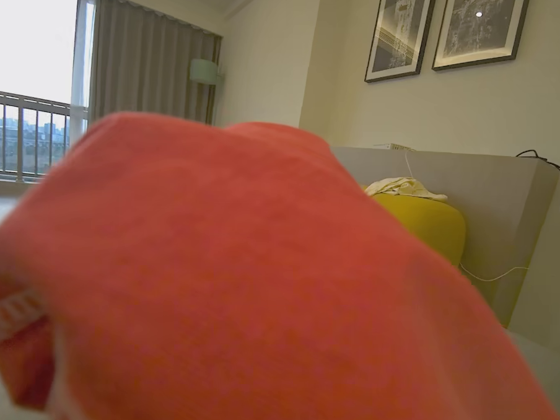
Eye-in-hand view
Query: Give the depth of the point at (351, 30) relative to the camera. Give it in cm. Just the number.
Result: 222.7
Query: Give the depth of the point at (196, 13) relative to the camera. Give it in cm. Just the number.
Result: 338.1
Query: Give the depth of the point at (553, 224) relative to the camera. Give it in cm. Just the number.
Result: 109.9
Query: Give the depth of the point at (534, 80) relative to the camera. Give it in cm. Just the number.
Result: 124.9
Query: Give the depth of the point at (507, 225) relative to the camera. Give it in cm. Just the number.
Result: 104.1
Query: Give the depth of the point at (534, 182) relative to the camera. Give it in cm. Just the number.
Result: 99.2
